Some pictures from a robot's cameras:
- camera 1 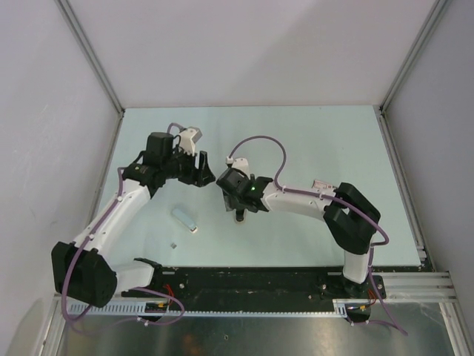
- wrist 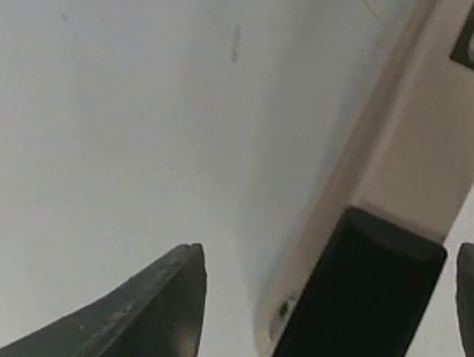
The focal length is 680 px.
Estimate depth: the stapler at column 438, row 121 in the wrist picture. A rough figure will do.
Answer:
14 cm
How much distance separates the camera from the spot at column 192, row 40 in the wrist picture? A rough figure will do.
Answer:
19 cm
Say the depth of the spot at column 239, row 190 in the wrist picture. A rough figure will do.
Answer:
20 cm
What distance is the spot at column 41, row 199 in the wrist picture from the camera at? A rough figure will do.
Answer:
21 cm
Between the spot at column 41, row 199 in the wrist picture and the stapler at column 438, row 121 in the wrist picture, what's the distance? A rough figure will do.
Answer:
12 cm
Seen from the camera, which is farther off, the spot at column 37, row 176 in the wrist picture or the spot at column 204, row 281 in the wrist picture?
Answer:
the spot at column 37, row 176 in the wrist picture
